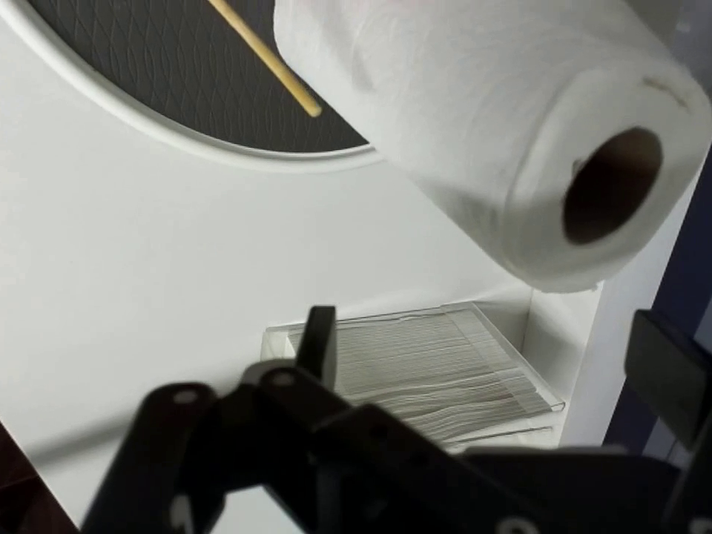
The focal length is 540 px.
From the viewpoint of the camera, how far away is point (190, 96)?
0.390 metres

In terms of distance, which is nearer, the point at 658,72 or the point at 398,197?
the point at 658,72

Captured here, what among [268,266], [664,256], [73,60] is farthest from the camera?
[664,256]

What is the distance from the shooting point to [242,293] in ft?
1.717

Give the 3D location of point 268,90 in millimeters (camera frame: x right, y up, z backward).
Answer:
(-65, 131, -409)

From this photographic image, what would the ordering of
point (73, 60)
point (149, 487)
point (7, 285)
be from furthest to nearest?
point (7, 285) > point (73, 60) > point (149, 487)

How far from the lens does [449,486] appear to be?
76mm

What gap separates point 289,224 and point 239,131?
0.106 metres

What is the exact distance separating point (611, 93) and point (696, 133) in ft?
0.158

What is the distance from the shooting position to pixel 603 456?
9.3cm

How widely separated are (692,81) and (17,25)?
349mm

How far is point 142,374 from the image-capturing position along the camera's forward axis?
532 millimetres

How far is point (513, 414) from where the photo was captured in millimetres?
528

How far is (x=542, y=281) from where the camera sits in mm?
200

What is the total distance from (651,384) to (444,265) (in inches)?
18.15

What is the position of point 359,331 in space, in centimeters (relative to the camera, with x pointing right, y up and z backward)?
(0.4, -7.0, -59.4)

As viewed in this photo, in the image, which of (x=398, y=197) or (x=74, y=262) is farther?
(x=398, y=197)

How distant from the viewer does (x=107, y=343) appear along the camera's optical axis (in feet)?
1.628

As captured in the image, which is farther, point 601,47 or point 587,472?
point 601,47

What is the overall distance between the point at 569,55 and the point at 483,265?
474 millimetres

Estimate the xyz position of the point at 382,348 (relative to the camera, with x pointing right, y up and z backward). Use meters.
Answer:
(0.028, -0.087, -0.579)

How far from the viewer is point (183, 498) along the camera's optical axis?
3.37 inches

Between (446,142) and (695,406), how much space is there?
117mm
